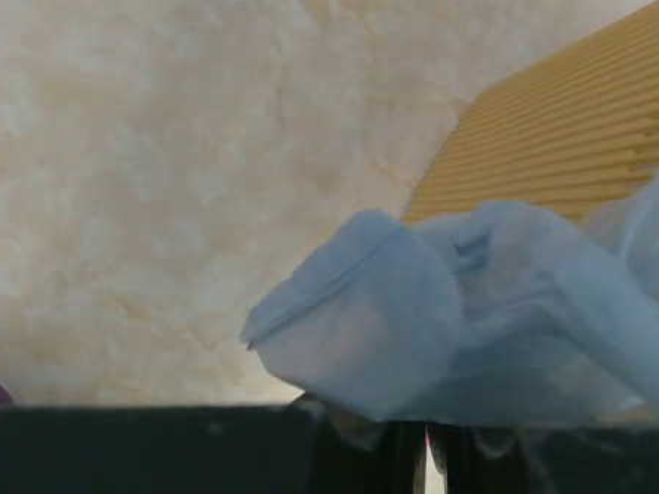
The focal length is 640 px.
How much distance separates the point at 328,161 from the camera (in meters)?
0.348

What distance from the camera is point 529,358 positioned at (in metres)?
0.087

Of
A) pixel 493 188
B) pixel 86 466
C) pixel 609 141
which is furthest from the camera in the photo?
pixel 493 188

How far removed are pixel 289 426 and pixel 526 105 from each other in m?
0.275

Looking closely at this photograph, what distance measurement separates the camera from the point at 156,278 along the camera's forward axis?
33.3 centimetres

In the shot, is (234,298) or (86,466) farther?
(234,298)

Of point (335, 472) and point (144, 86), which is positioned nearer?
point (335, 472)

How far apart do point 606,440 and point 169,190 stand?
316mm

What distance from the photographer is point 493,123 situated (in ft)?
1.016

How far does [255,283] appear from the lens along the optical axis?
0.344 metres

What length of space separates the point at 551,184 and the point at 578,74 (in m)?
0.064

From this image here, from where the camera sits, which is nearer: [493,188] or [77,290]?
[493,188]

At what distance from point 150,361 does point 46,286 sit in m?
0.059

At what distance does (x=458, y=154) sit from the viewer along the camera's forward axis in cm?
32.8

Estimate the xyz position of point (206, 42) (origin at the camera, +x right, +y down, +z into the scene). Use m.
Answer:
(-0.061, -0.103, 0.329)

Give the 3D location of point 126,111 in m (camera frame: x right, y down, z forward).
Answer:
(-0.096, -0.066, 0.324)

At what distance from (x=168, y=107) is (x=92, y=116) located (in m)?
0.034

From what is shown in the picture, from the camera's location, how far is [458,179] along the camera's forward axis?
30.5 cm

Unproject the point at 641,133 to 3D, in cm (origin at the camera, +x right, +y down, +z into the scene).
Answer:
(9.5, -3.4, 18.1)

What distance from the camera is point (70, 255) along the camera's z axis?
0.324m

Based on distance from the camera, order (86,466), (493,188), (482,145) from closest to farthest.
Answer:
(86,466), (493,188), (482,145)

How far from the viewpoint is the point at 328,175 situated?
0.348m

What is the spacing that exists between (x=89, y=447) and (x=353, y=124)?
0.324 metres
